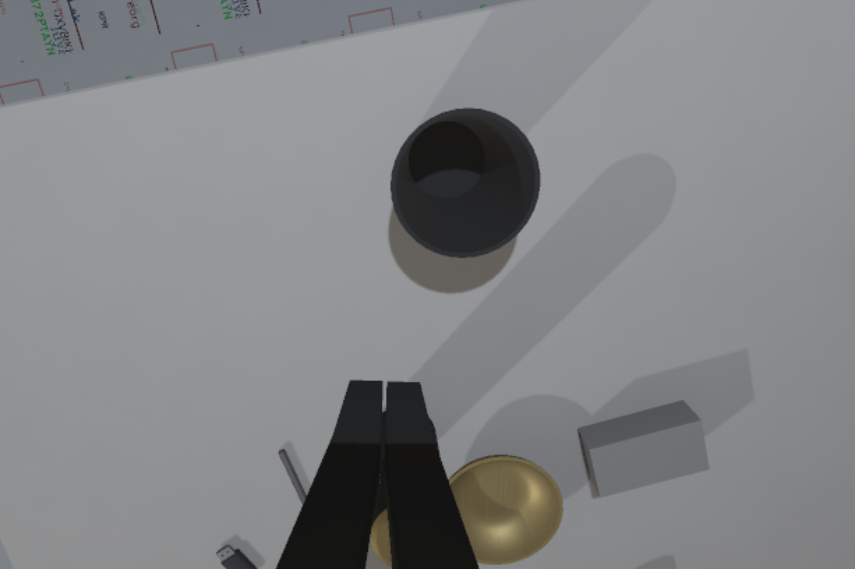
> Relative to the hand, does the block fall on the left or right?
Options: right | left
right
> In a straight line, how far is the cup from the fingertips?
Options: 0.350 metres | 0.230 metres
0.350 metres
> I need to point straight at the driver bit. How much left/right, how much up/down?
Options: 0.080 metres left, 0.255 metres up | 0.080 metres right, 0.255 metres up | 0.080 metres left, 0.255 metres down | 0.080 metres right, 0.255 metres down
0.080 metres left, 0.255 metres down
> Please find the distance between the spot at x=246, y=161 and the gripper's fingertips.
Options: 0.359 metres | 0.241 metres
0.359 metres
> Is the spot at x=96, y=304 less than 0.24 metres from the gripper's fingertips?
Options: Yes | No
No
